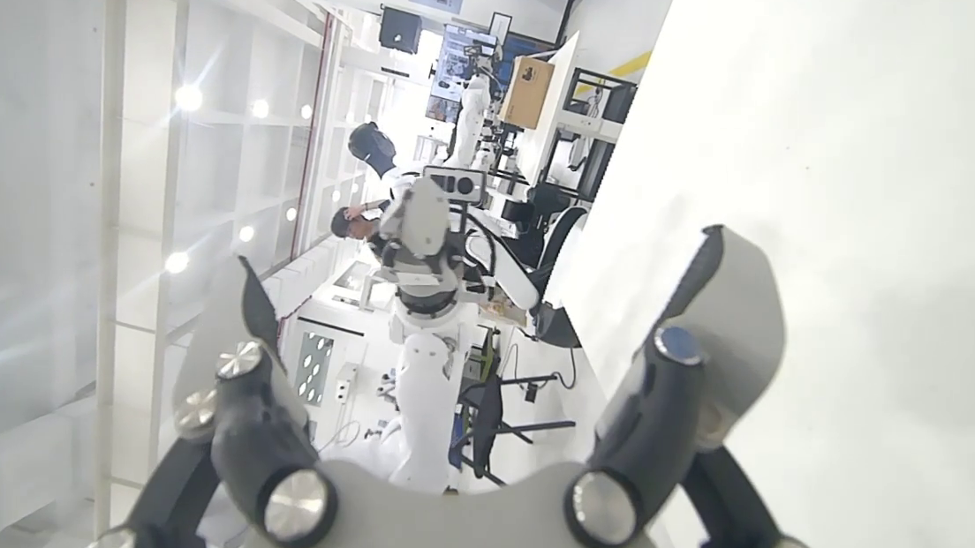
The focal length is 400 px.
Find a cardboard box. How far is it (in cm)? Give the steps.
Pixel: (531, 79)
Edges: (518, 126), (535, 59)
Span in the image = sqrt((535 - 518)**2 + (126 - 59)**2) = 69 px
Real span ~ 30.2 cm
Depth = focal length * real span / span in the image = 400 * 30.2 / 69 = 175.1 cm
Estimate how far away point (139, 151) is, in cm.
328.7
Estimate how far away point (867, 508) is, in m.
0.18
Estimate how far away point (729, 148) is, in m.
0.34
